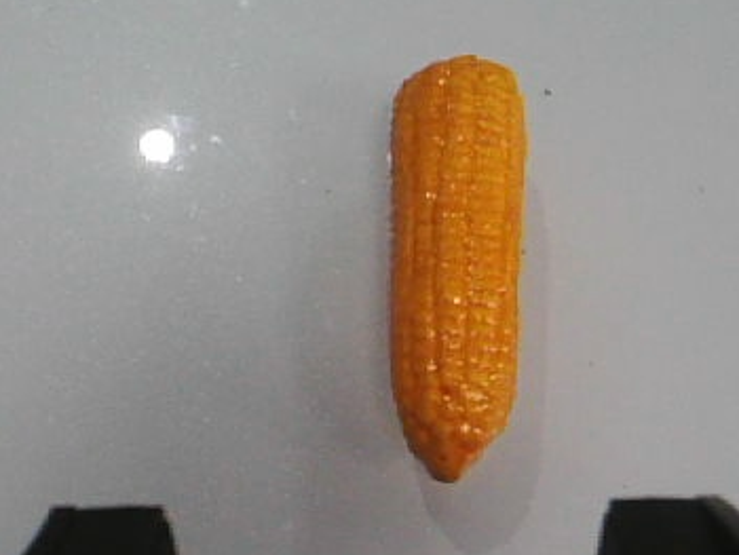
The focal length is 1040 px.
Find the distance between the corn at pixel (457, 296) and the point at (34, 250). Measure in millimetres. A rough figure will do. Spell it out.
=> One hundred forty-seven millimetres.
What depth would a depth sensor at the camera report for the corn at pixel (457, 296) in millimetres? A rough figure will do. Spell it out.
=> Three hundred one millimetres.
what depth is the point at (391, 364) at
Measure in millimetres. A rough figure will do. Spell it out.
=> Three hundred nine millimetres.
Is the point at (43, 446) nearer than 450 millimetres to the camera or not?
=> Yes.
